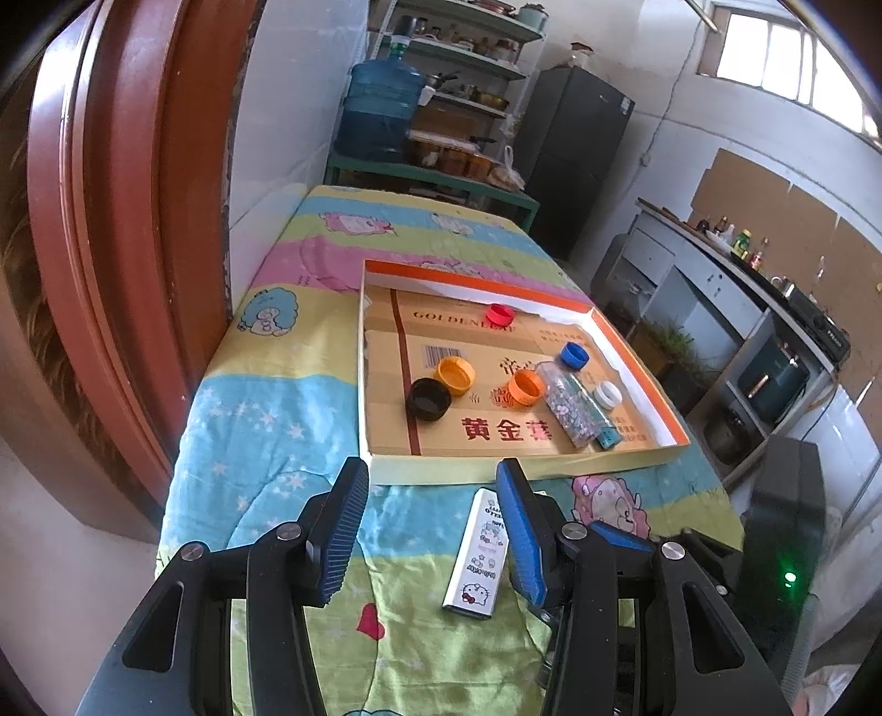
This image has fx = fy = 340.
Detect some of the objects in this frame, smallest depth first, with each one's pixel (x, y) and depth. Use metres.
1. white rectangular box: [474, 586], 0.151 m
2. black bottle cap: [427, 399], 0.237 m
3. clear plastic bottle: [571, 402], 0.263 m
4. orange bottle cap: [455, 373], 0.267 m
5. orange bottle cap: [525, 386], 0.285 m
6. white bottle cap: [606, 394], 0.317 m
7. shallow cardboard box: [410, 316], 0.321 m
8. blue bottle cap: [572, 354], 0.349 m
9. red bottle cap: [499, 315], 0.351 m
10. blue water jug: [381, 101], 0.861 m
11. green potted plant: [667, 352], 1.242 m
12. black refrigerator: [574, 123], 1.622 m

